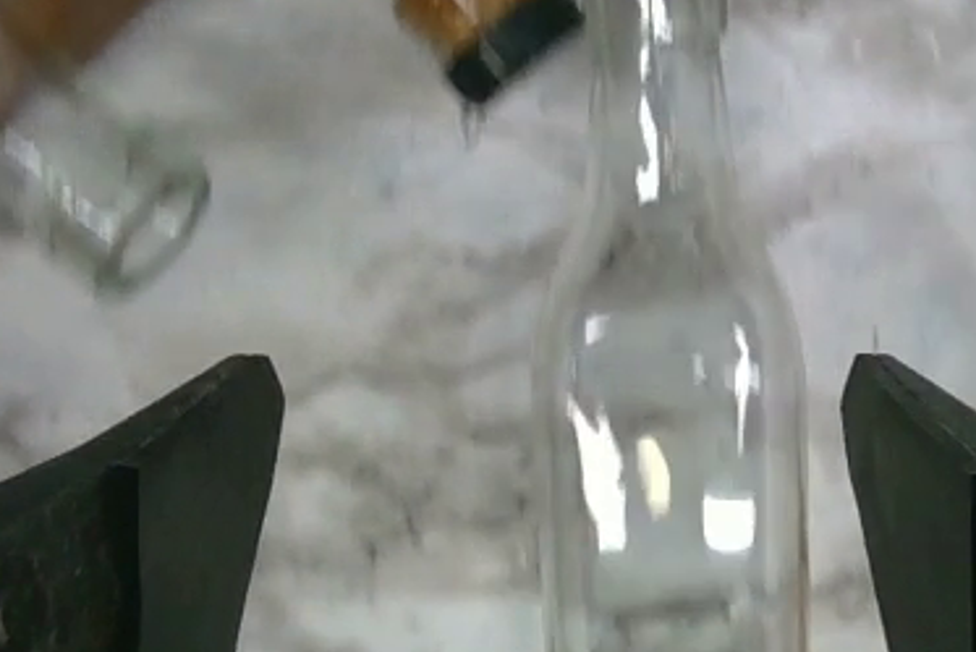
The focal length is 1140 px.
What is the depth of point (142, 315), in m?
0.268
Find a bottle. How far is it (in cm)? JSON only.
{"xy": [671, 425], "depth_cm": 27.1}
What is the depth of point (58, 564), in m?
0.088
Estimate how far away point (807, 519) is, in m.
0.274
